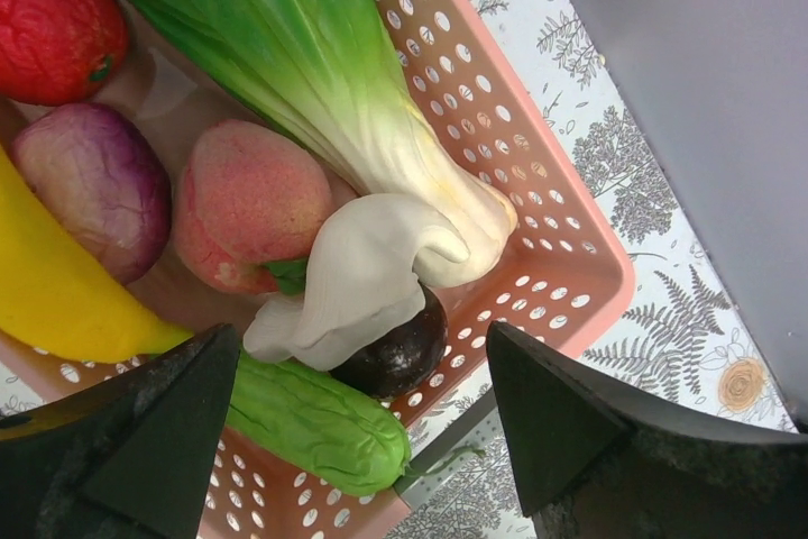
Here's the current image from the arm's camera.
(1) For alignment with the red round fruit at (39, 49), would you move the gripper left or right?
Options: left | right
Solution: left
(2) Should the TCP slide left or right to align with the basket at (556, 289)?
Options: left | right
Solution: right
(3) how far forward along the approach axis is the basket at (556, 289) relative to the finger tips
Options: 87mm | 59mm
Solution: 59mm
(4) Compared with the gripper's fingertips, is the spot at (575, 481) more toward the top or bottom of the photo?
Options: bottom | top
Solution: bottom
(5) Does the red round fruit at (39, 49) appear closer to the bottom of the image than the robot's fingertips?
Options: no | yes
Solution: no
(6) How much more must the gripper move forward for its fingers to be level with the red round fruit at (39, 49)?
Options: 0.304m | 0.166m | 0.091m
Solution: 0.091m
